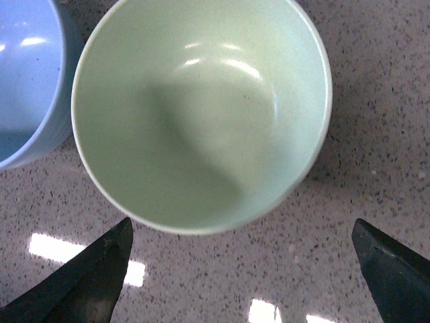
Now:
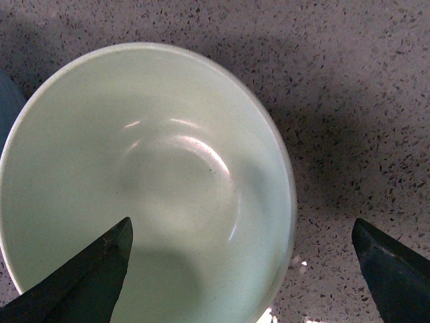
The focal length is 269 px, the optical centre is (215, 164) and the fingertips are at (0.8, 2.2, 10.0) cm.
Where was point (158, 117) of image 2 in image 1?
[216, 43]
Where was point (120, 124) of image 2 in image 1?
[179, 42]
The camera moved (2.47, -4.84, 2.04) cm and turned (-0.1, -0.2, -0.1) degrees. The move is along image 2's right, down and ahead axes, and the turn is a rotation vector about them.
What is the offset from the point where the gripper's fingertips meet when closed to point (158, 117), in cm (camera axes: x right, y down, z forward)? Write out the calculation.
In image 1: (216, 43)
Lens distortion: small
Without the rotation = (216, 43) rotated by (0.1, 0.2, 0.1) degrees = (217, 42)
Disparity in y = 42 − 117 = -75 px
Pixels from centre = 42 − 164 = -122 px
Depth = (focal length × move down − pixels from centre × move ahead) / disparity = (269 × (-4.84) − (-122) × 2.04) / (-75) = (-1301.96 − (-248.88)) / (-75) = -1053.08 / (-75) = 14.0 cm
Right of the camera = (x − centre x) × depth / focal length = (158 − 215) × 14.0 / 269 = -3.0 cm
Down from the camera = (y − centre y) × depth / focal length = (117 − 164) × 14.0 / 269 = -2.4 cm
Offset = (right, down, depth) − fingertips = (-3.0, -2.4, 14.0) − (0.8, 2.2, 10.0) = (-3.8, -4.6, 4.0) cm
Would the fingertips close on that exact spot? no
